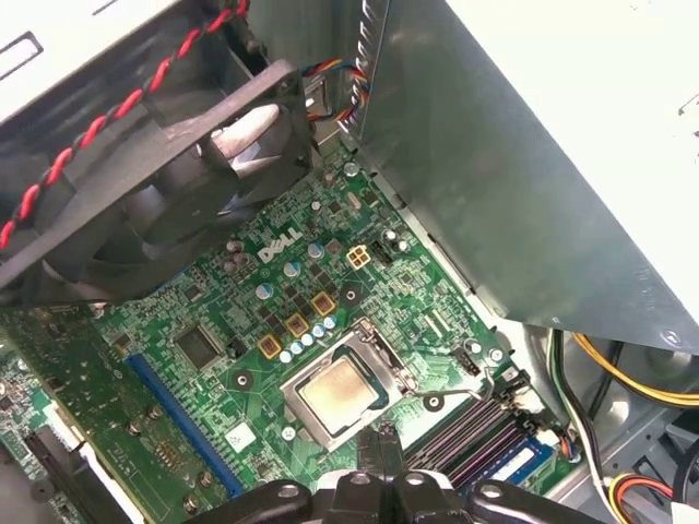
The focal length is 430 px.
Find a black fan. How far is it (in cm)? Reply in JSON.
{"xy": [166, 193], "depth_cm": 12.5}
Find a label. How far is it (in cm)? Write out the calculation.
Position in the image: (287, 239)
Endpoints: (260, 259), (296, 231)
Apparent span = sqrt((296 - 260)**2 + (259 - 231)**2) = 46 px
Physical span ~ 2.5 cm
Distance from the camera = focal length * physical span / apparent span = 430 * 2.5 / 46 = 23.4 cm
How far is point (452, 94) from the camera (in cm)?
13.0
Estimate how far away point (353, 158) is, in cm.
24.5
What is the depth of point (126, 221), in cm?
12.9
